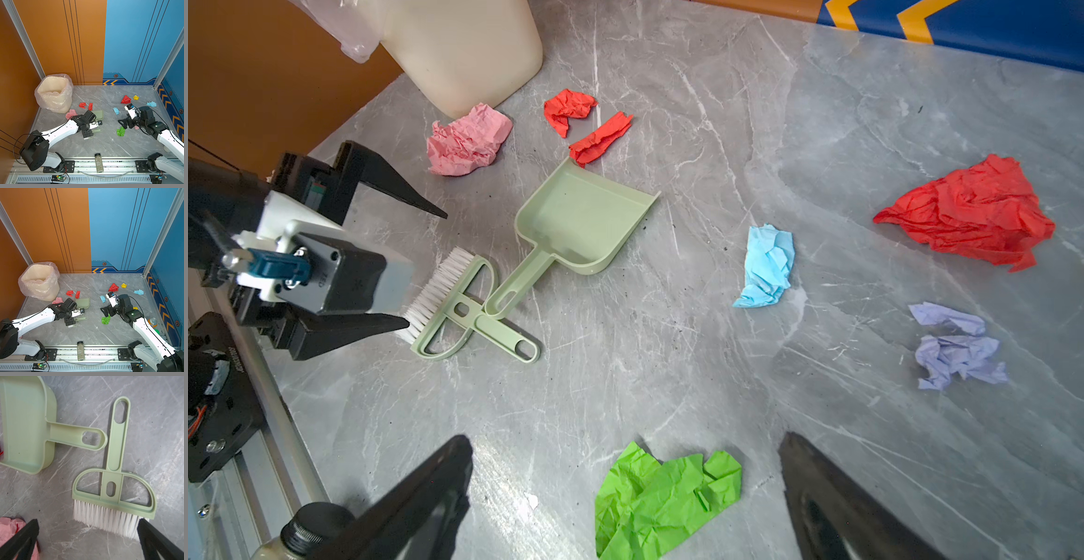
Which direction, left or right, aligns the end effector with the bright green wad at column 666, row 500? right
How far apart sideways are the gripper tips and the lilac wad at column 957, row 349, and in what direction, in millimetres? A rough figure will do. 227 millimeters right
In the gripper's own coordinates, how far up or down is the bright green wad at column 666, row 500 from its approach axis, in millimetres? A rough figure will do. 141 millimeters down
